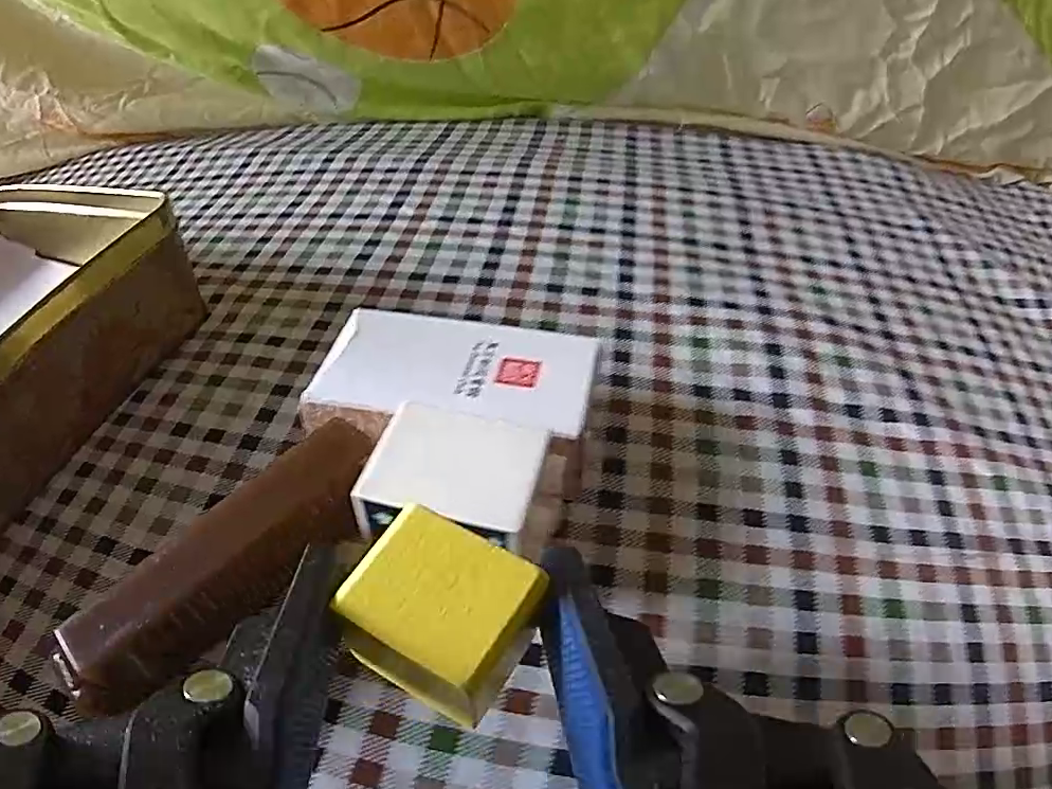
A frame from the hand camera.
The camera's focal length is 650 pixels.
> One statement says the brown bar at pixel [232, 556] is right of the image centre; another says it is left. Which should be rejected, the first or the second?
The first.
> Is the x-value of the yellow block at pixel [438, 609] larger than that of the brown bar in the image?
Yes.
